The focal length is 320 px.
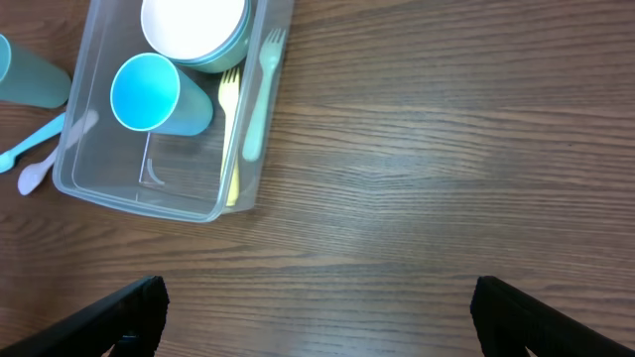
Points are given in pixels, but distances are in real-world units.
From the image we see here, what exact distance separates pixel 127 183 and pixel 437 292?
1.180 feet

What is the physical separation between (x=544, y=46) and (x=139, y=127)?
1.329 ft

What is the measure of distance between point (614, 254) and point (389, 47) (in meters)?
0.29

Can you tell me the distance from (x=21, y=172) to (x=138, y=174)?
8.07 inches

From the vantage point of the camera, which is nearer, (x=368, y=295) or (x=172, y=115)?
(x=172, y=115)

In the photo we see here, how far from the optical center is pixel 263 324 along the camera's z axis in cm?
34.9

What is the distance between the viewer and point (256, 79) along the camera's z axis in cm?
28.7

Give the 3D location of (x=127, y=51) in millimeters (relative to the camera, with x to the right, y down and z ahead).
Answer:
(-204, -138, 349)

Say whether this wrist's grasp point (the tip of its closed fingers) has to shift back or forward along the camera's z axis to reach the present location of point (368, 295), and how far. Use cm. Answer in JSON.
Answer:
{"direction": "forward", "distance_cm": 23.3}

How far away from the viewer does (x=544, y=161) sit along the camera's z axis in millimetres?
304

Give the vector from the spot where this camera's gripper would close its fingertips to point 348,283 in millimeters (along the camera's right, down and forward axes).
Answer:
(36, 75, 238)

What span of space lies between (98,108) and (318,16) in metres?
0.26

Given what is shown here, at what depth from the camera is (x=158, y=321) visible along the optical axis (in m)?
0.09

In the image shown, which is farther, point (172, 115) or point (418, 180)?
point (418, 180)

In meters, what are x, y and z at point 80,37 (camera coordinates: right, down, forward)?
(-0.330, -0.198, 0.450)

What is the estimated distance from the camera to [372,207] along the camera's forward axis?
1.101 ft

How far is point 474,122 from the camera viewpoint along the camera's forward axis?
0.32 meters

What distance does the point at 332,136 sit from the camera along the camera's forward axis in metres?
0.35

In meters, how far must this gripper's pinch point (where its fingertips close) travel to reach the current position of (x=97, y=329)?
0.05

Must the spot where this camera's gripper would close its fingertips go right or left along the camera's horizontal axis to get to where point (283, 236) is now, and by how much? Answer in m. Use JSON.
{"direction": "left", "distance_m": 0.034}

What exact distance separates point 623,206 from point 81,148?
51.1 cm

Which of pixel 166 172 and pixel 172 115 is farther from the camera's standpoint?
pixel 166 172

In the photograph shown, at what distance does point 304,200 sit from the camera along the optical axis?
0.35m

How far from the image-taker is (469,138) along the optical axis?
0.32 m

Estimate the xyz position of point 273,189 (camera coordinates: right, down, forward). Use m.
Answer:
(-0.046, 0.014, 0.362)
